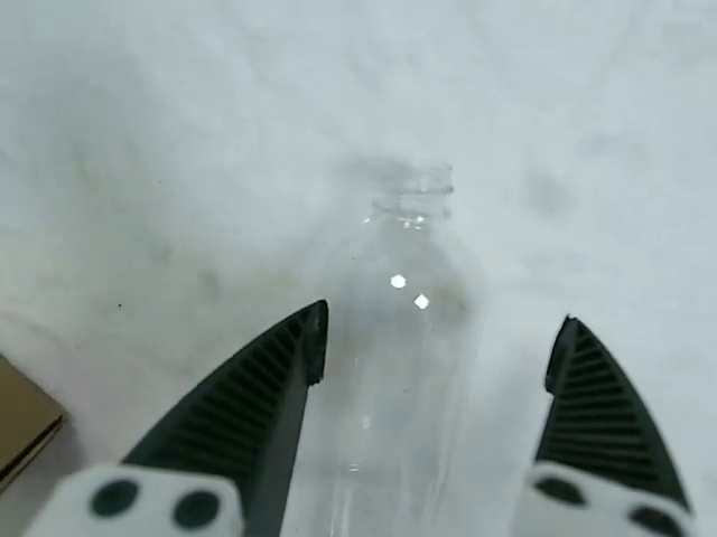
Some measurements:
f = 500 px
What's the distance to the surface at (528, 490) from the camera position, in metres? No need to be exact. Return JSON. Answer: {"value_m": 0.08}
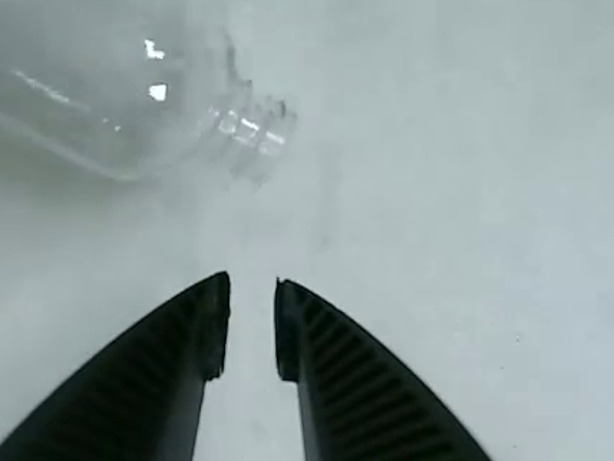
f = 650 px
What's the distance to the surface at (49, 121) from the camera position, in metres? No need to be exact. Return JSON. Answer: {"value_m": 0.15}
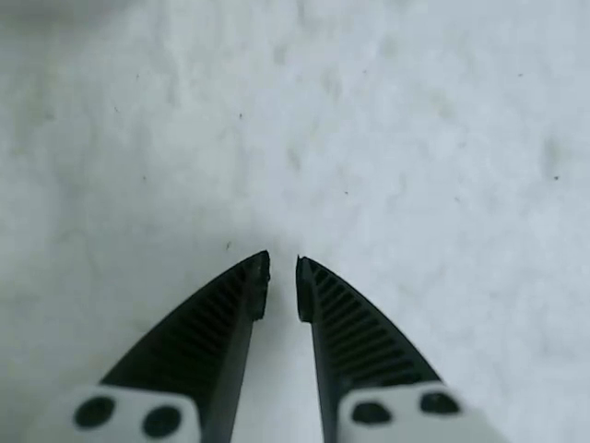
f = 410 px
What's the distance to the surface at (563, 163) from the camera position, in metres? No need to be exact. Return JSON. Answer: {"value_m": 0.14}
